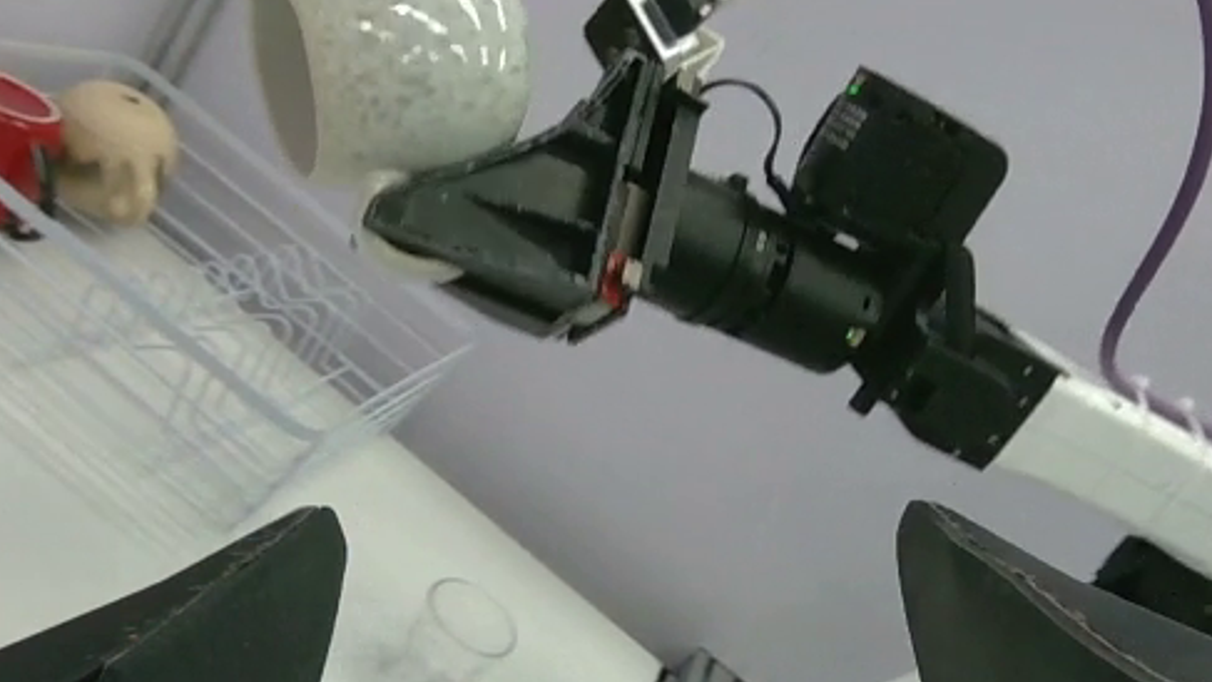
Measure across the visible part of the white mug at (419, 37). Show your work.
True size ≈ 9.5 cm
Edges: (258, 71), (524, 16)
Size in the image = √((524 − 258)² + (71 − 16)²) = 272 px
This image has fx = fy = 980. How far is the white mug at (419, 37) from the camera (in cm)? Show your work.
Depth = focal length × true size / size in the image = 980 × 9.5 / 272 = 34.2 cm
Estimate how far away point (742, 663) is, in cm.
90.1
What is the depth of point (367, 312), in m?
0.881
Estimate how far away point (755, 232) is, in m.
0.378
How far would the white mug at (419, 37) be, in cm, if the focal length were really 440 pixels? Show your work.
Depth = focal length × true size / size in the image = 440 × 9.5 / 272 = 15.4 cm
